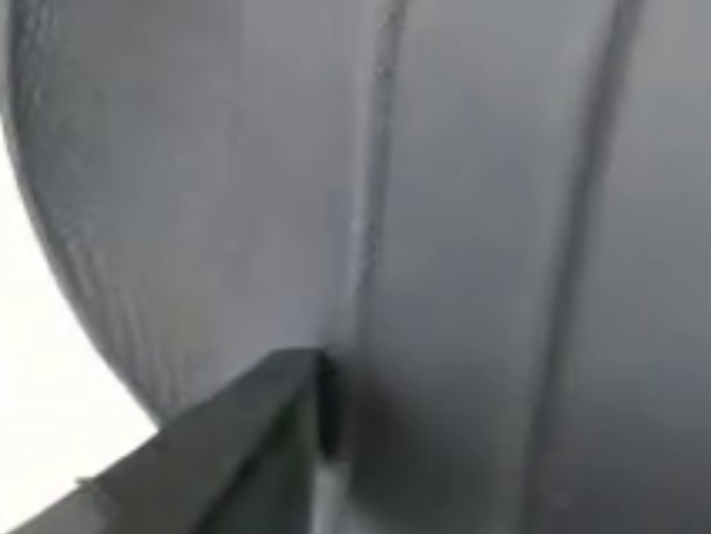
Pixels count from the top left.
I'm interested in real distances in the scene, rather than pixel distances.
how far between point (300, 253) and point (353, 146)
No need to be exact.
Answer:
Measured point to point, point (300, 253) and point (353, 146) are 13 mm apart.
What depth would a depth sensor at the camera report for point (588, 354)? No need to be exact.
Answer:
Seen from the camera, point (588, 354) lies at a depth of 84 mm.
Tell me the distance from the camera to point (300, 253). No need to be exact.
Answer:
Measured from the camera, point (300, 253) is 104 mm away.
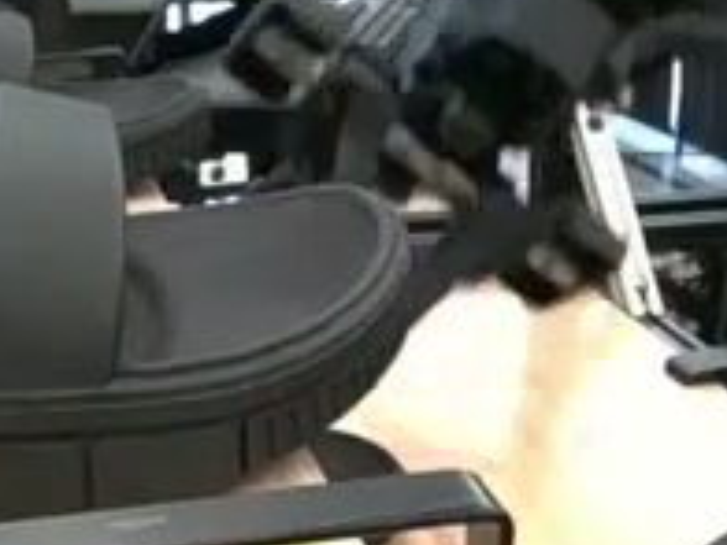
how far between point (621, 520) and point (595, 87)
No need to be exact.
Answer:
Measured point to point, point (621, 520) and point (595, 87) are 177 mm apart.
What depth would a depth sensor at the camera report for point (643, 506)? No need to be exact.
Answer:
Seen from the camera, point (643, 506) lies at a depth of 509 mm.
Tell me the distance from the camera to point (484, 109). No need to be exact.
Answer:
Measured from the camera, point (484, 109) is 518 mm away.
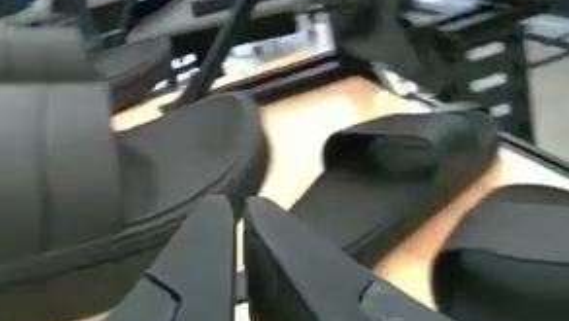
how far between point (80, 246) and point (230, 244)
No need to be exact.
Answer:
Measured point to point, point (80, 246) and point (230, 244) are 161 mm apart.
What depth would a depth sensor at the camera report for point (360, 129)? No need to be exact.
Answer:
Seen from the camera, point (360, 129) lies at a depth of 534 mm.
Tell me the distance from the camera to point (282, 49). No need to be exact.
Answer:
Measured from the camera, point (282, 49) is 1023 mm away.
